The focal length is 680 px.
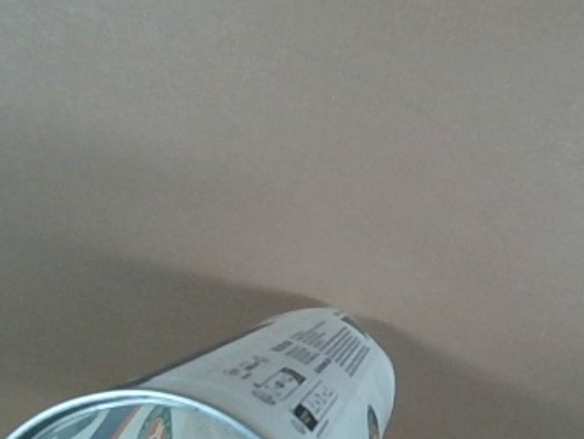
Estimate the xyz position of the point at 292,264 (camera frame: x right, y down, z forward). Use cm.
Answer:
(0.1, 2.3, 34.2)

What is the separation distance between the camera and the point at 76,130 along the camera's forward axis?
13.94 inches

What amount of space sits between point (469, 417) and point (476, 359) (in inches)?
1.21

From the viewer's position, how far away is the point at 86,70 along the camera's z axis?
1.152 feet

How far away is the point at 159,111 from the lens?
0.35 m

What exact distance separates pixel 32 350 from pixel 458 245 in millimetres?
227

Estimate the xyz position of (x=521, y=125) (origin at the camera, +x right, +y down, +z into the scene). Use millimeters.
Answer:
(111, -45, 320)

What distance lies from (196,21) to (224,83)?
0.03 meters

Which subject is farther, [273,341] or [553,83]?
[553,83]

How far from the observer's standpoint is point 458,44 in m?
0.32

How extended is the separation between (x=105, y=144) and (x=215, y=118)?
2.23 inches

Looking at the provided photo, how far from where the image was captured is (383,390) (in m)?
0.28

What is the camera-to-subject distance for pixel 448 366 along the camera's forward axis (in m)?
0.33

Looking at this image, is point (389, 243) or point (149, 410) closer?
point (149, 410)

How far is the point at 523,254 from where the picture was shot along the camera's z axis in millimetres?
324

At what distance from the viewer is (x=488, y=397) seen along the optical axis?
1.084ft

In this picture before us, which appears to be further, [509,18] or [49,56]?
[49,56]
